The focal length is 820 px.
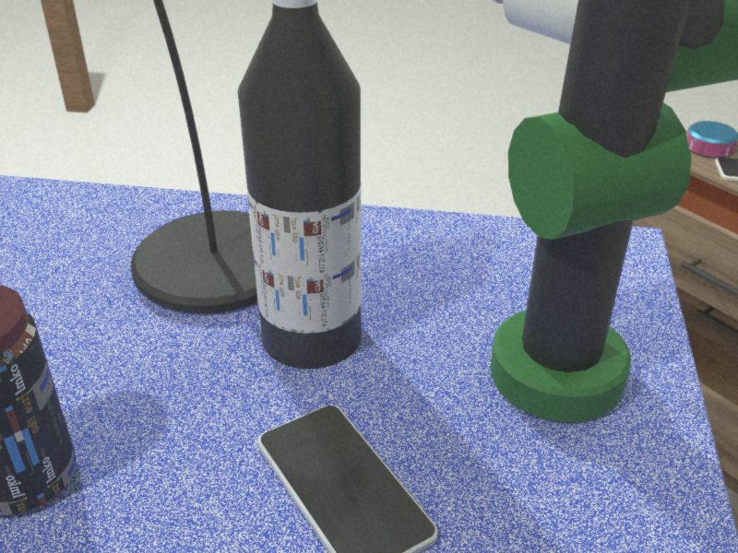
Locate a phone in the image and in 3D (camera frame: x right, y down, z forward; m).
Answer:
(345, 486), at (-0.017, 0.149, 0.579)

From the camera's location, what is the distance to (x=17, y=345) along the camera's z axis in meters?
0.508

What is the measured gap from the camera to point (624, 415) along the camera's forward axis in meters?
0.647

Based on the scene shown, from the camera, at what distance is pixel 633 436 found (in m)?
0.629

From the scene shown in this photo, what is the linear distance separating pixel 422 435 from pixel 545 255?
0.547ft

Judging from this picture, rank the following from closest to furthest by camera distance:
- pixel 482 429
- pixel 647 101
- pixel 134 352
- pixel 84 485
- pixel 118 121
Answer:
pixel 647 101, pixel 84 485, pixel 482 429, pixel 134 352, pixel 118 121

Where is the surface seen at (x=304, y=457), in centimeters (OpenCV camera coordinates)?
(-4.7, 13.3, 60.1)

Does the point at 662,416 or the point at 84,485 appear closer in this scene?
the point at 84,485

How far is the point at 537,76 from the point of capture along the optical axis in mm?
3580

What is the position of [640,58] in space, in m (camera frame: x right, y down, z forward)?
(0.160, -0.129, 0.483)

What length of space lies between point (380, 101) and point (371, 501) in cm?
293.1

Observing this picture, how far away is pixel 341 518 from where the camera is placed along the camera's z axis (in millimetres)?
557

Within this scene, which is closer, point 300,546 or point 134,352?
point 300,546

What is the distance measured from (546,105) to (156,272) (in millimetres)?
2819

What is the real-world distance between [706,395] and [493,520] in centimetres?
95.9

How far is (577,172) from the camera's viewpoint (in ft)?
1.687

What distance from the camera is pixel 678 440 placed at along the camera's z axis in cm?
62.6

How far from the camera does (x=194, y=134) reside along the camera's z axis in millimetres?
724
